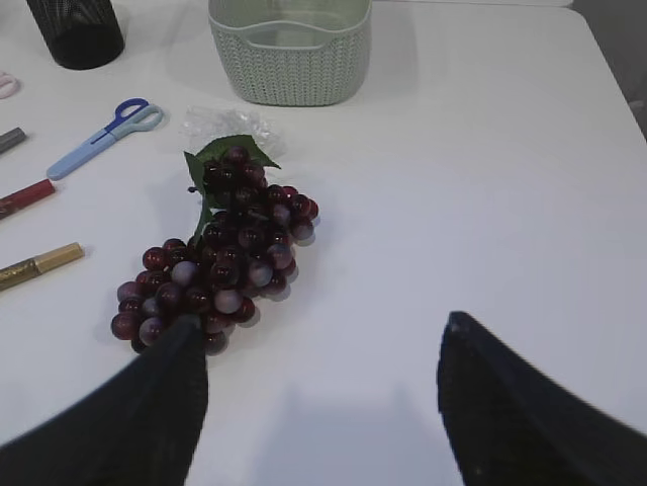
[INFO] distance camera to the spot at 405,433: 31.5 centimeters
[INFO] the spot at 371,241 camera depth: 40.7 centimeters
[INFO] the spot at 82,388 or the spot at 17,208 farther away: the spot at 17,208
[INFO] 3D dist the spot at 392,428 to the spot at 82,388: 20.6 centimeters
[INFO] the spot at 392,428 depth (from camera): 31.7 centimeters
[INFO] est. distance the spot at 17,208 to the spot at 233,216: 20.3 centimeters
